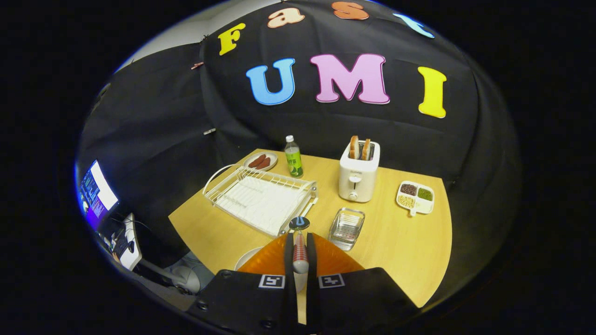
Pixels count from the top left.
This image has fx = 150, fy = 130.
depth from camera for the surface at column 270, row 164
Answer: 78.3 cm.
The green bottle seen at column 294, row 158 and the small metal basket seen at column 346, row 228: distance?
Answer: 36.1 cm.
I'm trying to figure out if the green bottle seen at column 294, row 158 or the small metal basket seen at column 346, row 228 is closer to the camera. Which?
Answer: The small metal basket.
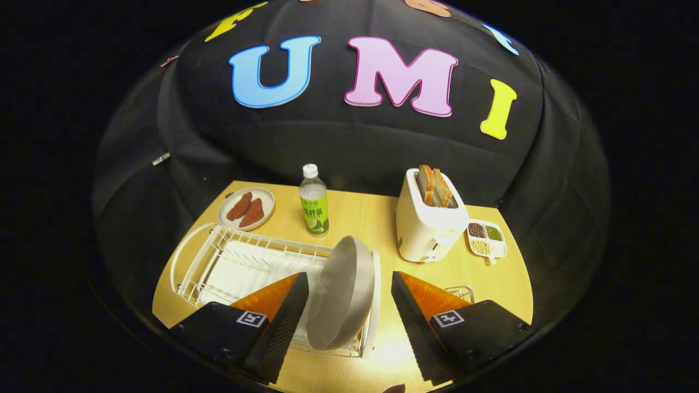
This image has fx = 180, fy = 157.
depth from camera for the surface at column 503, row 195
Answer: 69.9 cm.
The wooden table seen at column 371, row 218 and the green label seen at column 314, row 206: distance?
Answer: 20.2 cm.
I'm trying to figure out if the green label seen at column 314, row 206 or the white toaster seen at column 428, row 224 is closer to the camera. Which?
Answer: The white toaster.
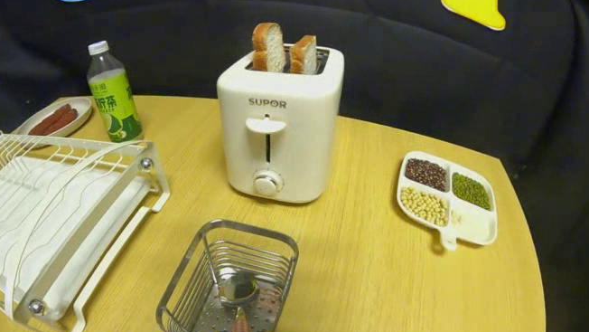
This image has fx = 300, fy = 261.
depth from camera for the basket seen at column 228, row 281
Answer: 23.9 cm.
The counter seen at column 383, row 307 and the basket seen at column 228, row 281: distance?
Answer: 15.3 cm.
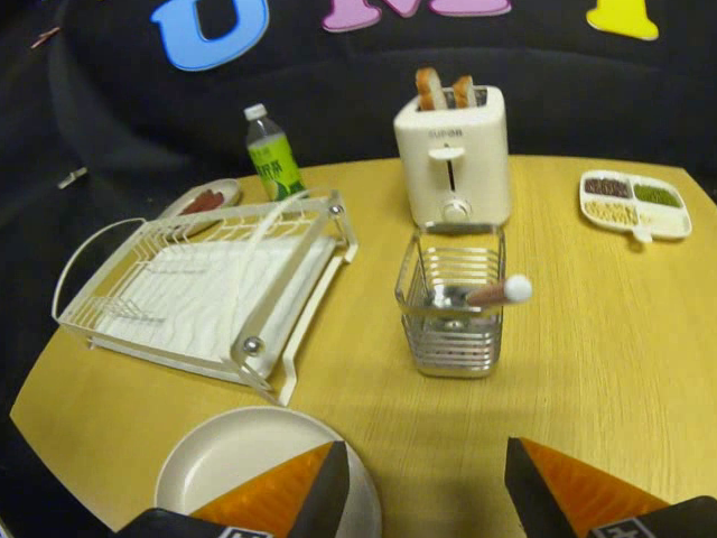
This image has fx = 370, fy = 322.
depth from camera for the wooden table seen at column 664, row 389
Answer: 20.1 cm.
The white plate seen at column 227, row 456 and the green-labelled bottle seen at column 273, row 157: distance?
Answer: 44.2 cm.
